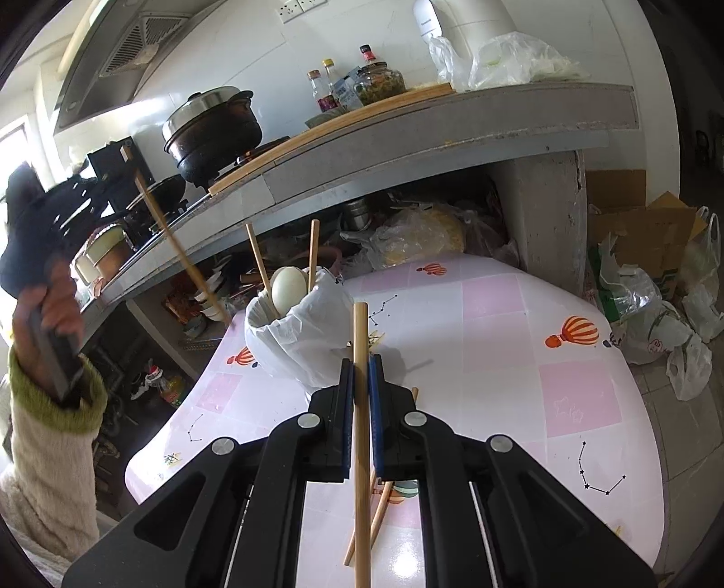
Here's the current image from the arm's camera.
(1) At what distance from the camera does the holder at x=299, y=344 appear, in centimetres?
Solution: 26.5 centimetres
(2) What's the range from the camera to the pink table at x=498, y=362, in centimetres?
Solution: 31.6 centimetres
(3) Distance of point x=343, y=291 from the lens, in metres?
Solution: 0.319 metres
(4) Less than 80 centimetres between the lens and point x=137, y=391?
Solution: no
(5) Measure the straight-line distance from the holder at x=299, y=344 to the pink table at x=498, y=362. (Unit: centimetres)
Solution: 24.3 centimetres
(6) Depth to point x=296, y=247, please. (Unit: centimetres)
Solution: 93.2 centimetres
